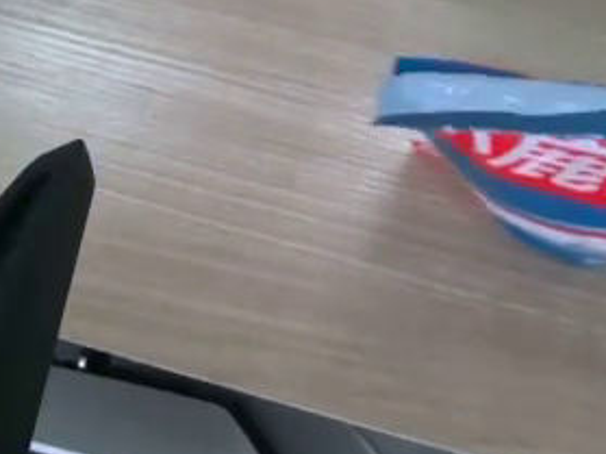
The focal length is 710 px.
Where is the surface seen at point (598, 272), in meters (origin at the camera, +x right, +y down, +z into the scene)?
(0.126, 0.019, 0.303)

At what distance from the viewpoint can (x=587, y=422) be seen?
29.5 cm

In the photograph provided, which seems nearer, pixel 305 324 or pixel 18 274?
pixel 18 274

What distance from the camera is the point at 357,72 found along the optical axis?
325mm

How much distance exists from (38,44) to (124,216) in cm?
9.7

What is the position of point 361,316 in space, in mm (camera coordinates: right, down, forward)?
(25, 38, 308)

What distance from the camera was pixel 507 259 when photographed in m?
0.307

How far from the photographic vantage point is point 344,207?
12.43 inches

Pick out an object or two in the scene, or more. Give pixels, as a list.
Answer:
- snack packet (572, 172)

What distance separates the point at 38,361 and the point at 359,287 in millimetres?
220

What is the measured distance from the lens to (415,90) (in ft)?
0.511

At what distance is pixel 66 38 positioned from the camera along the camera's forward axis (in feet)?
1.117

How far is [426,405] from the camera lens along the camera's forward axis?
11.84 inches

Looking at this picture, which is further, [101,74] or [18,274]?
[101,74]

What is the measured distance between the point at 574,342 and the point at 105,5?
0.265m

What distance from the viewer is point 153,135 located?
328mm

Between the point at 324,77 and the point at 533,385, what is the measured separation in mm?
163

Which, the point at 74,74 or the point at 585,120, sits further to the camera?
the point at 74,74
